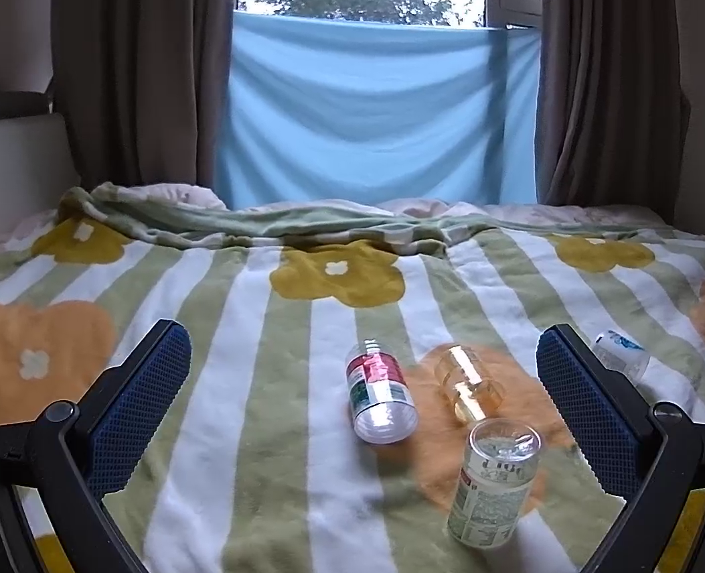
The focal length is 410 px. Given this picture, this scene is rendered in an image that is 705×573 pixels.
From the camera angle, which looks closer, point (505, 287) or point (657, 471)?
point (657, 471)

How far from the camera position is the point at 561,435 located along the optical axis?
16.18 inches

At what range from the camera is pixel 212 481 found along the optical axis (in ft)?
1.201

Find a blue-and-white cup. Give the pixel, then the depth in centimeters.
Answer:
(620, 352), 44.6 centimeters

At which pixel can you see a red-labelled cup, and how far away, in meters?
[381, 391], 0.427 meters

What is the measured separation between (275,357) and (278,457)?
18.2 centimetres

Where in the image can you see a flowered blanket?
(246, 466)

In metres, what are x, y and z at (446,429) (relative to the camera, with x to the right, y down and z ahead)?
(0.104, 0.166, 0.446)

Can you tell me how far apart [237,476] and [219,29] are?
3.654 feet

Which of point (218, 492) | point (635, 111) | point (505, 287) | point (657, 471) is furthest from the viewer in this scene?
point (635, 111)

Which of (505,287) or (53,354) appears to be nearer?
(53,354)

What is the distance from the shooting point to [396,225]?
0.881 meters

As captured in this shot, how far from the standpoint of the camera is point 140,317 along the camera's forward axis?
1.954 feet

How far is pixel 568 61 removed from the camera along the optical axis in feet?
3.438

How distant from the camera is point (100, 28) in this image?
0.875 metres

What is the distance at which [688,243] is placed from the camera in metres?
0.749

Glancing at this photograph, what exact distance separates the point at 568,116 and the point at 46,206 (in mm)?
1616

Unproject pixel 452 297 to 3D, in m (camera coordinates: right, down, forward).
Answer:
(0.173, 0.021, 0.711)

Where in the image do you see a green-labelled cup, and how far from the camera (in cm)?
[493, 480], 27.5 cm

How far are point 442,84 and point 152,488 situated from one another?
1.324m

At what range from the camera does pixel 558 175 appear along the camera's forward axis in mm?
1191

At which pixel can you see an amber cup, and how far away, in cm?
(468,382), 46.3 cm

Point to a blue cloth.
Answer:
(379, 110)
